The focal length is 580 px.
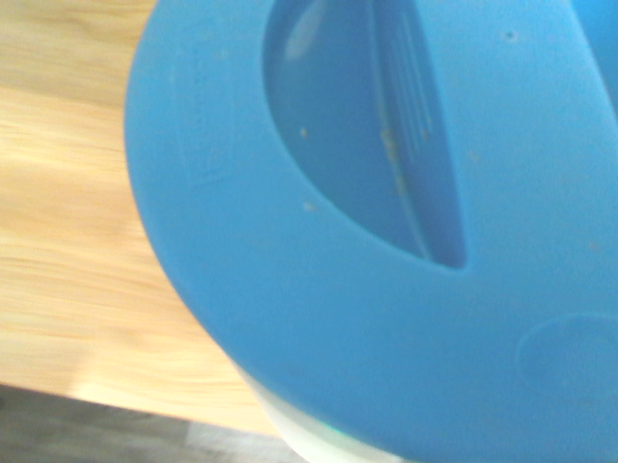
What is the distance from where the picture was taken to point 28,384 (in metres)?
0.39

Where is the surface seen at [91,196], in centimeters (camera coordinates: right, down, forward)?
(-15.5, -2.1, 41.8)

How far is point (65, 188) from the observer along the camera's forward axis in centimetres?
41.8

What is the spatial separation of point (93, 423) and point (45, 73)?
85.1 cm

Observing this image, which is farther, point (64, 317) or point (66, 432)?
point (66, 432)

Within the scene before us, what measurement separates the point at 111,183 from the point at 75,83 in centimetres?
8.3

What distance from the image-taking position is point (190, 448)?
1099 mm

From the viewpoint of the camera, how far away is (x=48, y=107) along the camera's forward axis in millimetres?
431

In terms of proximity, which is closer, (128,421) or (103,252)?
(103,252)

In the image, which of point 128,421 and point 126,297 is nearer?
point 126,297

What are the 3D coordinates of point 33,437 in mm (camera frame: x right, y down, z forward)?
(-512, 391, 1092)

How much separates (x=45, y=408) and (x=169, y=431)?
0.23 metres

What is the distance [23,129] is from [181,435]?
823 mm

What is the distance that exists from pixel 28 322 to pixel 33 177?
102mm

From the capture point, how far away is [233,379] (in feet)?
1.29

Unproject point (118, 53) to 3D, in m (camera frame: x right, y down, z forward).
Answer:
(-0.144, -0.130, 0.444)

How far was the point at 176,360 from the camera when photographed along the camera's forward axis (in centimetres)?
39.6

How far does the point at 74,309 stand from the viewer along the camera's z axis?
400 mm

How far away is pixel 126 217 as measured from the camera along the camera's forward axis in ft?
1.36

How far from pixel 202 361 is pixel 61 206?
0.484ft

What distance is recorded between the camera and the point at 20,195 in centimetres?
41.5
